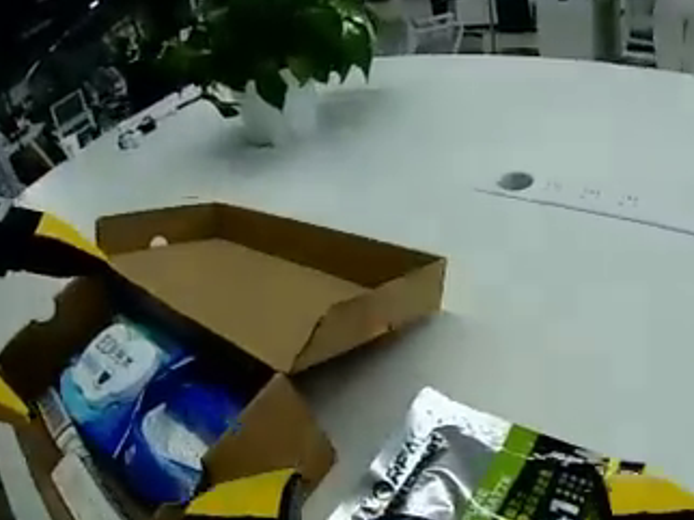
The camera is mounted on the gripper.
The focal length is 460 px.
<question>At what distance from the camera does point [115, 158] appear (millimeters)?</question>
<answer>around 1130 mm</answer>
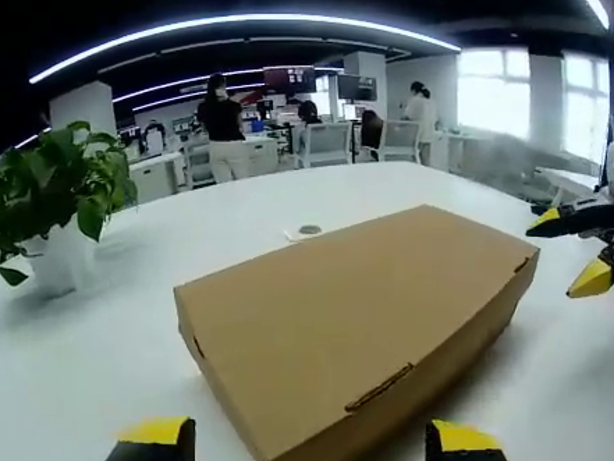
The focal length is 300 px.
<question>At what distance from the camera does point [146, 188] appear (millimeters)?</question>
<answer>around 2708 mm</answer>
